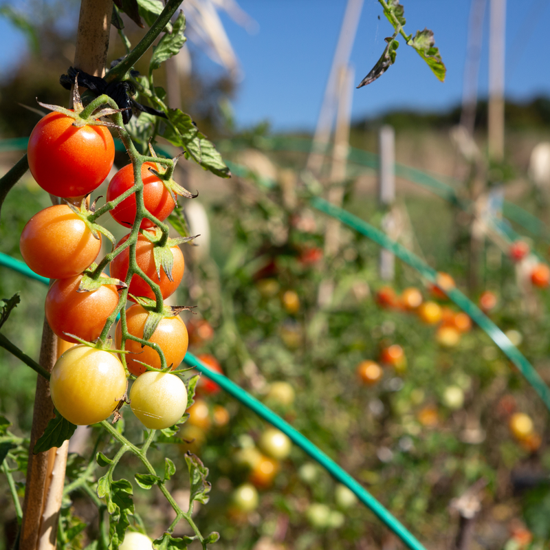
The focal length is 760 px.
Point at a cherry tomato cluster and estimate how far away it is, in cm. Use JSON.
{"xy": [100, 291], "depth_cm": 26.2}
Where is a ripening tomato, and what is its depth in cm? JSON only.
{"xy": [69, 155], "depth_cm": 26.0}
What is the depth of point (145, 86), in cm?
31.2
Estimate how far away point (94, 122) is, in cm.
26.3
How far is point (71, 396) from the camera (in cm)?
25.0
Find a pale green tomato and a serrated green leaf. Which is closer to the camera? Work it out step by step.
Pale green tomato: pixel (86, 384), depth: about 24.8 cm
Serrated green leaf: pixel (194, 143), depth: about 30.7 cm
Depths: 24.8 < 30.7
Closer: pale green tomato
